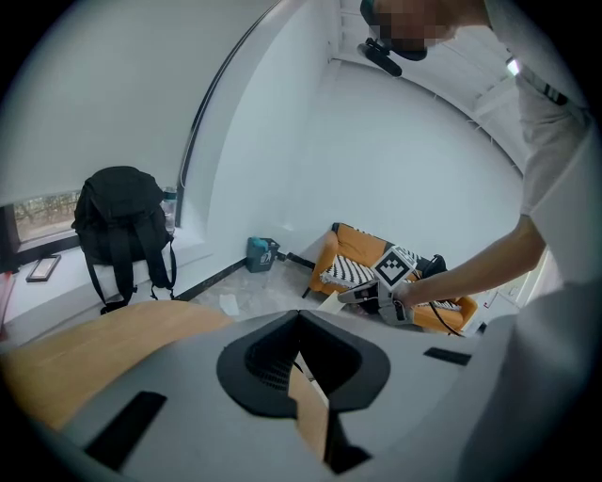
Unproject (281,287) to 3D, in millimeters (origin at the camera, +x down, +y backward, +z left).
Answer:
(371, -1189, 129)

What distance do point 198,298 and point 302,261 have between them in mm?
1187

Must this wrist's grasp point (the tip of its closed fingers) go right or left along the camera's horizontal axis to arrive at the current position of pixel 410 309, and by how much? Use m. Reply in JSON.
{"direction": "right", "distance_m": 0.243}

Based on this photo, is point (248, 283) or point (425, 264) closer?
point (248, 283)

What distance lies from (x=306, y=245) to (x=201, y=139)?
136.1 cm

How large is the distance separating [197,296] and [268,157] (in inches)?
42.68

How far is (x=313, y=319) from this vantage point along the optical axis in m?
0.088

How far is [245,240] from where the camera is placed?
3.816ft

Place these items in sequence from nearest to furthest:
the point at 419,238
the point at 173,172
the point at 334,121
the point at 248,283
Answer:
the point at 173,172, the point at 248,283, the point at 334,121, the point at 419,238

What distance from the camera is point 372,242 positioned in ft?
4.292

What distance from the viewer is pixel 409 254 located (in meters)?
1.324

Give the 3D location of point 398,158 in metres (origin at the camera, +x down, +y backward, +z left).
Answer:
(-0.917, -1.185, -1.082)

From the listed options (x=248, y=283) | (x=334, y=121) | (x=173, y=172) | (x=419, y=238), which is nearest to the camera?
(x=173, y=172)

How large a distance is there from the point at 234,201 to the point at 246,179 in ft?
0.555

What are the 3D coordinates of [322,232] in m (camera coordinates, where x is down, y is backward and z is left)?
(-0.130, -1.565, -0.285)

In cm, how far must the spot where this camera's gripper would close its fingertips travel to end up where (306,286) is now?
126.7

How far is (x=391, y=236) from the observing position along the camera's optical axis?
4.605ft

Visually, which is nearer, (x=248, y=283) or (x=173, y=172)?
(x=173, y=172)

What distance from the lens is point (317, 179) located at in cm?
142.6

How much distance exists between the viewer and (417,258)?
1.295 meters

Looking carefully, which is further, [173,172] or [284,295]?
[284,295]

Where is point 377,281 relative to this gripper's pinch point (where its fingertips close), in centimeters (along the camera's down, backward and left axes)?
(2.2, -15.7, -16.0)

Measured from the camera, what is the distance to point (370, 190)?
1342 mm

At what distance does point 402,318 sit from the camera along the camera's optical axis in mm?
243

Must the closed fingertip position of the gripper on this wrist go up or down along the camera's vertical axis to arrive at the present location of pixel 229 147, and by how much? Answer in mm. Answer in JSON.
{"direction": "up", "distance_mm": 539}

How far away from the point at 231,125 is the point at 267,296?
3.581 ft

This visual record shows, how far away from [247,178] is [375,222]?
51.75 inches
